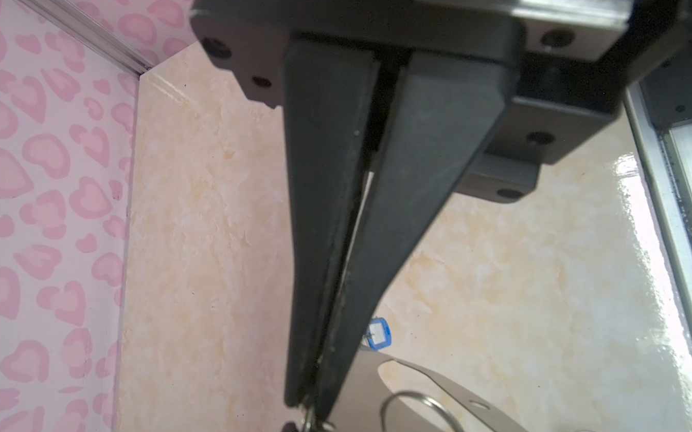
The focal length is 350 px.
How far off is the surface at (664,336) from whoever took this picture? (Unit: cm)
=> 30.2cm, roughly.
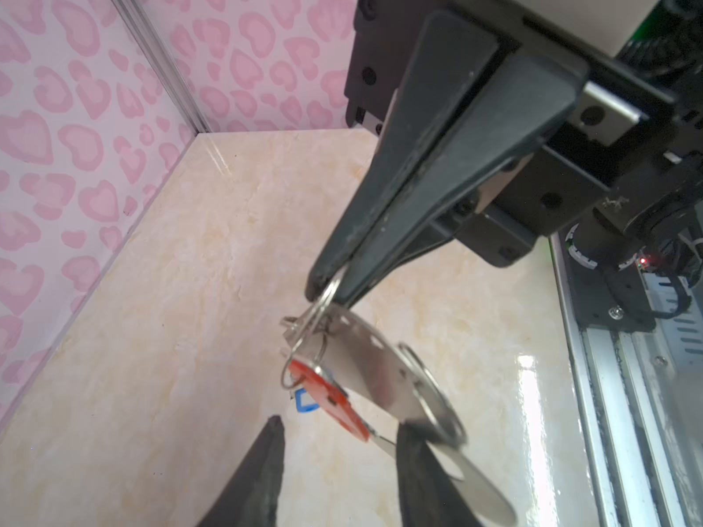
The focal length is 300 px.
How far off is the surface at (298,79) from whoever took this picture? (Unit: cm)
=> 61.8cm, roughly.
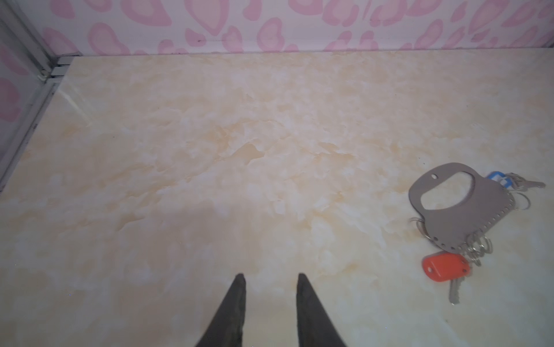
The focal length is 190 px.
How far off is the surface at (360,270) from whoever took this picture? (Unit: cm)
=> 19.7cm, roughly.
